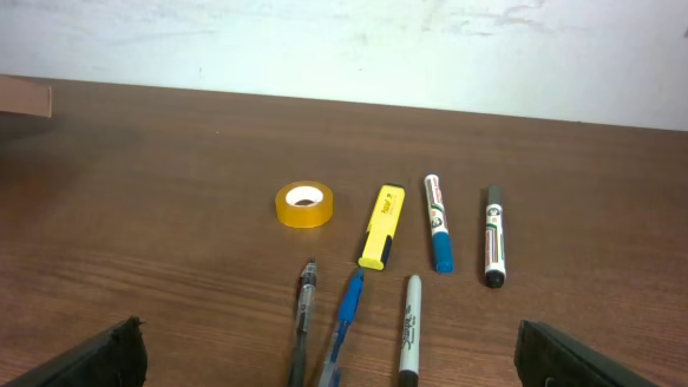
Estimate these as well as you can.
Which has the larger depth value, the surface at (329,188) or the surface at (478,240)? the surface at (329,188)
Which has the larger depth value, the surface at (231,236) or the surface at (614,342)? the surface at (231,236)
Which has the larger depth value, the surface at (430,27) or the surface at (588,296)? the surface at (430,27)
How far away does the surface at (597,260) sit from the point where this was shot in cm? around 34.4 centimeters
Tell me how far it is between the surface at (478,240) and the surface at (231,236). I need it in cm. around 23.0 centimeters
